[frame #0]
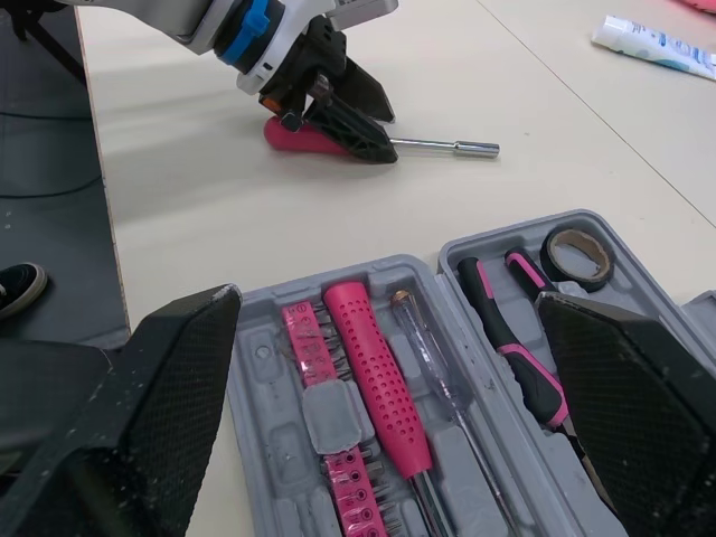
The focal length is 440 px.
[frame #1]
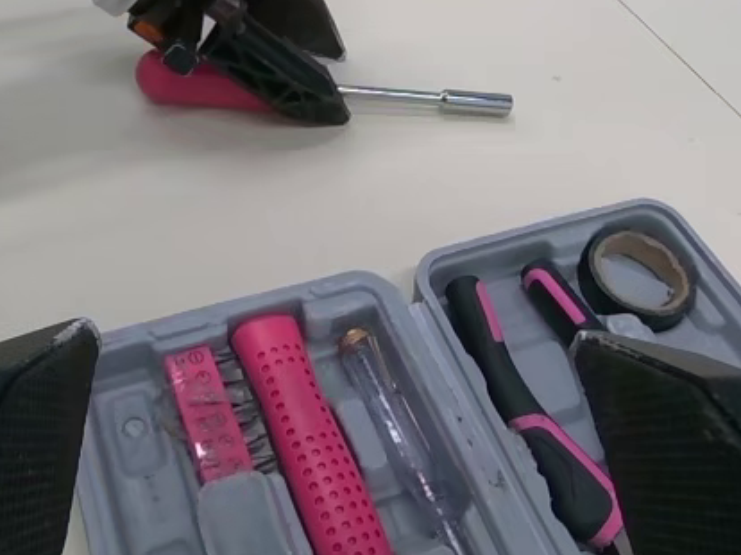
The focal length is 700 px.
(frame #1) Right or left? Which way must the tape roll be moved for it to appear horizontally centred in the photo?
left
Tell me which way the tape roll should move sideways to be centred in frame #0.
left
